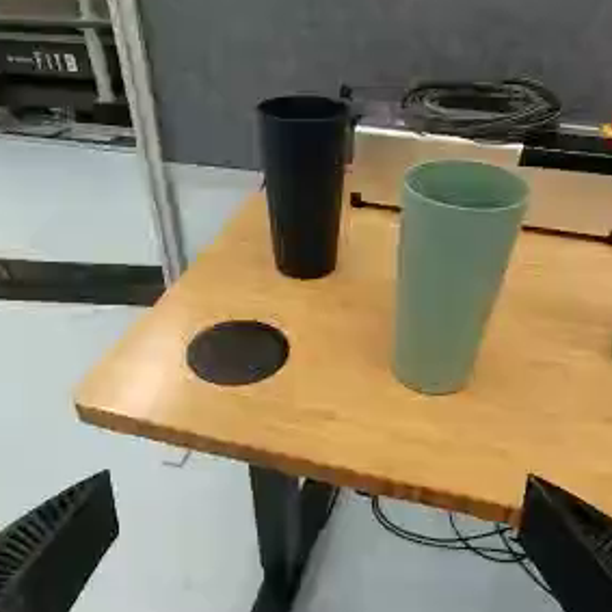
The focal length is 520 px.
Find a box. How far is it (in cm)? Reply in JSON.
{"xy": [375, 163], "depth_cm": 66.6}
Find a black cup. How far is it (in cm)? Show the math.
Location: (308, 187)
Endpoints: (304, 96), (304, 277)
Size in pixels = 277 - 96 = 181 px
True size: about 18.0 cm
Distance = focal length * true size / size in pixels = 520 * 18.0 / 181 = 51.7 cm
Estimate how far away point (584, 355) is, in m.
0.47
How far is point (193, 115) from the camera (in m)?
0.91
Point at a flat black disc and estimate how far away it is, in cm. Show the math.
Location: (238, 355)
Endpoints: (187, 353), (288, 353)
Size in pixels = 288 - 187 = 101 px
True size: about 9.2 cm
Distance = focal length * true size / size in pixels = 520 * 9.2 / 101 = 47.4 cm
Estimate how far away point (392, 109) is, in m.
0.69
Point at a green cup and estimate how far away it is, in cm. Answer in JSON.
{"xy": [450, 286], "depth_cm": 35.7}
